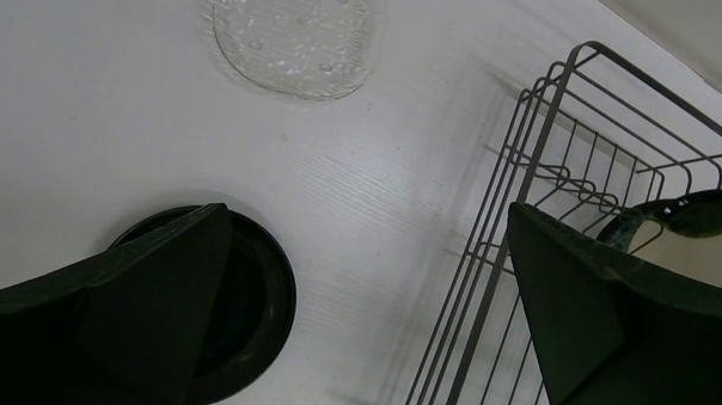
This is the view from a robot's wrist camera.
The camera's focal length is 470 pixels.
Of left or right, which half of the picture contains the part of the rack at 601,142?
right
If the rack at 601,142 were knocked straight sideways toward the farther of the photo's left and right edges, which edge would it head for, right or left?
left
